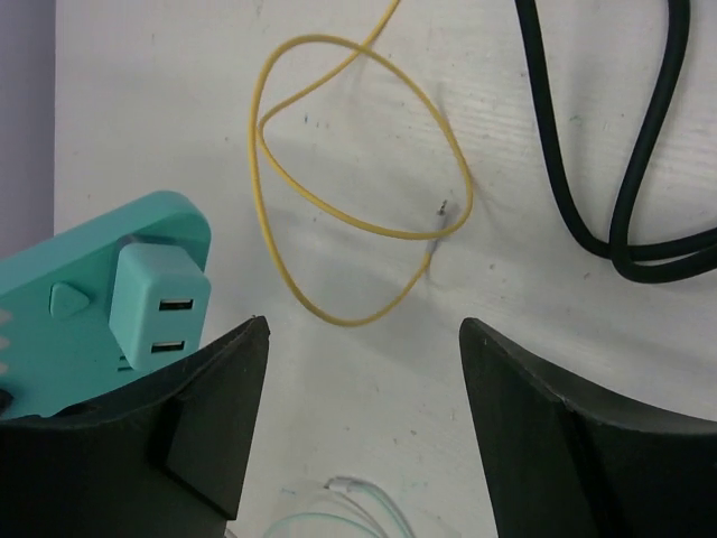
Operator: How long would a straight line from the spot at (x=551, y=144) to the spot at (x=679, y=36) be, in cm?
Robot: approx. 5.7 cm
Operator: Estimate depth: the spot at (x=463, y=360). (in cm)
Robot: approx. 14.7 cm
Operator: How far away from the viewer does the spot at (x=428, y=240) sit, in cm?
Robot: approx. 24.3 cm
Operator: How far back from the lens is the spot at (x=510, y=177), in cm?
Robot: approx. 21.4 cm
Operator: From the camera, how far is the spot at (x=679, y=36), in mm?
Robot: approx. 165 mm
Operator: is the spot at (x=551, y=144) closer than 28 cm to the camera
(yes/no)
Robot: yes
